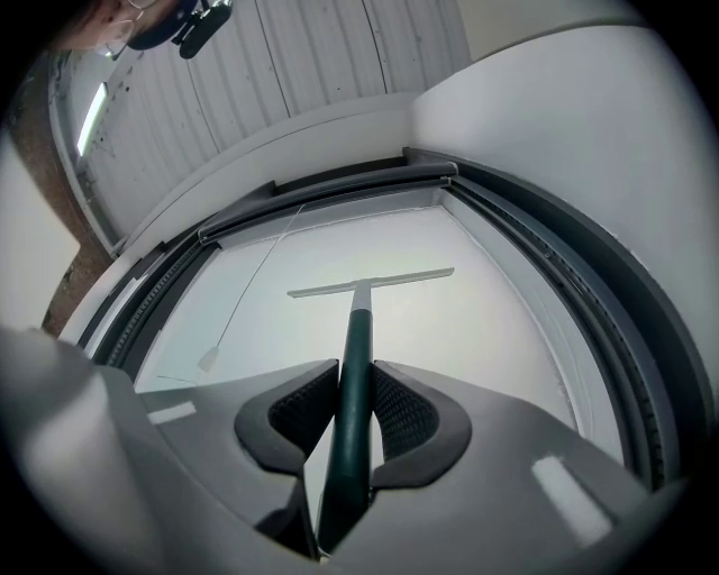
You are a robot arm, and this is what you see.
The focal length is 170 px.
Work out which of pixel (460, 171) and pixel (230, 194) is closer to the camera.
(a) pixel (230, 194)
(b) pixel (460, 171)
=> (b)
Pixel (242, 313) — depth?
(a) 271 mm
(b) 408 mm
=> (a)
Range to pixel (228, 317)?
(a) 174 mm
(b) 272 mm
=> (b)
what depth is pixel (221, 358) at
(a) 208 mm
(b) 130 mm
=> (a)
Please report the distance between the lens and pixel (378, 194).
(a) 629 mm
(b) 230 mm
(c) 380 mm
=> (c)
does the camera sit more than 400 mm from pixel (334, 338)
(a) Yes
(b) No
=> (b)
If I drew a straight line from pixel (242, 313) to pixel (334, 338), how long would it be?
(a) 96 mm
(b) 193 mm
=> (b)
